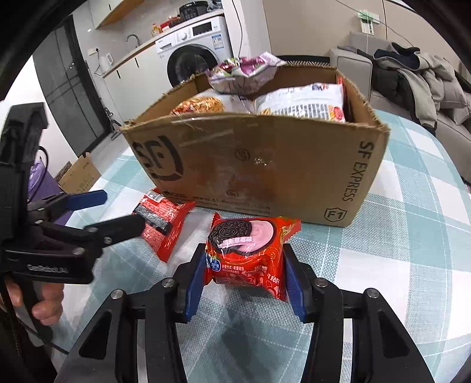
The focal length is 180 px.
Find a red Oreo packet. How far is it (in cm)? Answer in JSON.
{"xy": [244, 254], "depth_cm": 10.4}
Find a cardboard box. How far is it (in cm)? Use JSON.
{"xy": [311, 171], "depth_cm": 11.0}
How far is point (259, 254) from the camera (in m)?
0.101
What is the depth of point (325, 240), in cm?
15.4
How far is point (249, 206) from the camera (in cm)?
16.4
